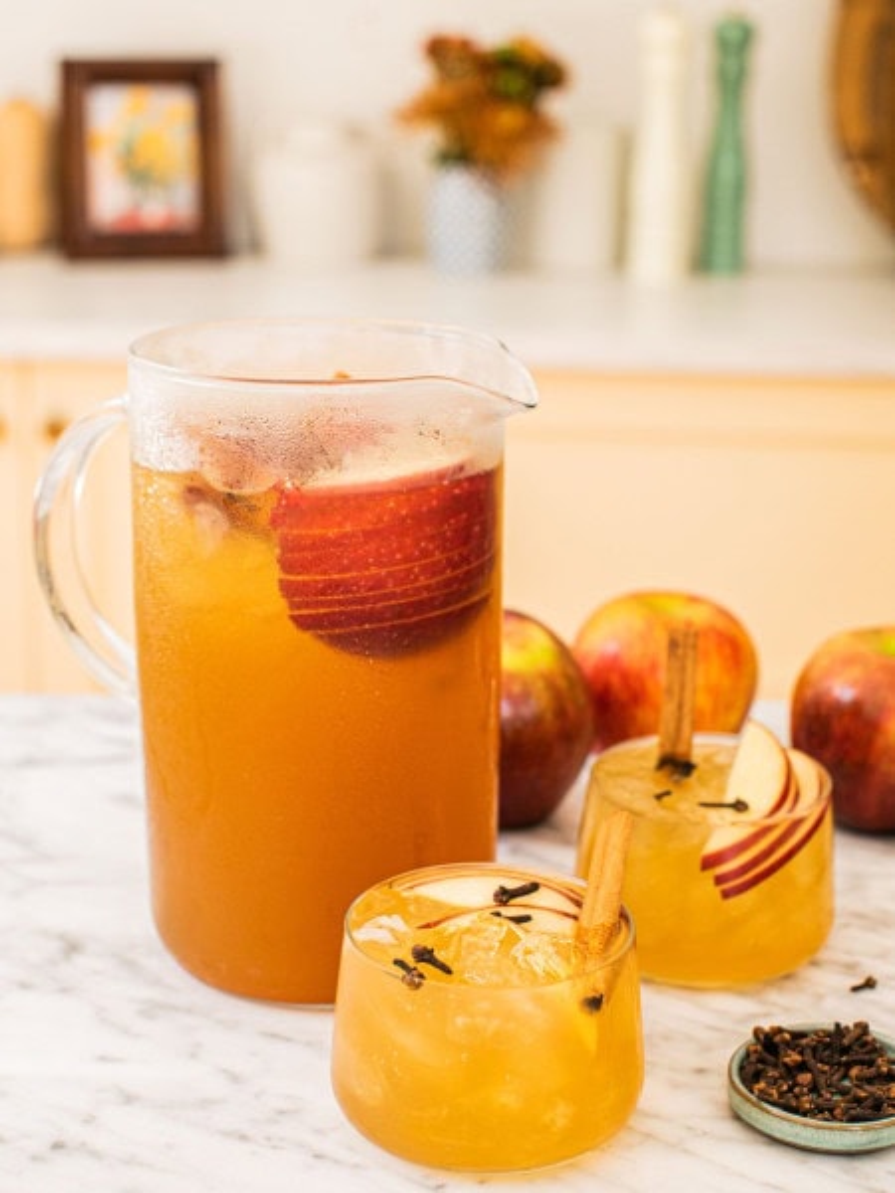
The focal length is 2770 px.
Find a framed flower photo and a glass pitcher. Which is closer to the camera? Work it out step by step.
Framed flower photo: at (142, 158), depth ~ 244.8 cm
Glass pitcher: at (299, 625), depth ~ 92.5 cm
Compare the depths: 92.5 < 244.8
Closer to the camera: glass pitcher
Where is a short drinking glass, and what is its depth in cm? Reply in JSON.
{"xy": [484, 1019], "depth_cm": 85.2}
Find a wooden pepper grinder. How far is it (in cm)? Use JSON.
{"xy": [726, 156], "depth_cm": 241.9}
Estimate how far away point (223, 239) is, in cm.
248.9
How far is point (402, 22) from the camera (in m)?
2.51
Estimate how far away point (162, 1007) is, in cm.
96.4
